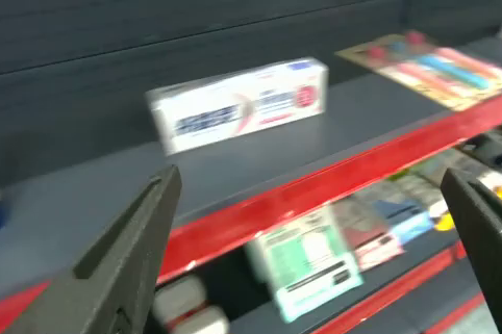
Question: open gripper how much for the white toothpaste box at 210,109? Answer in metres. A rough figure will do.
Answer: Approximately 0.07 metres.

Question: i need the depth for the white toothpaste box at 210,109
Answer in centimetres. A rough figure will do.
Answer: 37 centimetres or so.

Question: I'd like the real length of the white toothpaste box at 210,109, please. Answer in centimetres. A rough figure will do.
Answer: I'd put the white toothpaste box at 210,109 at 20 centimetres.

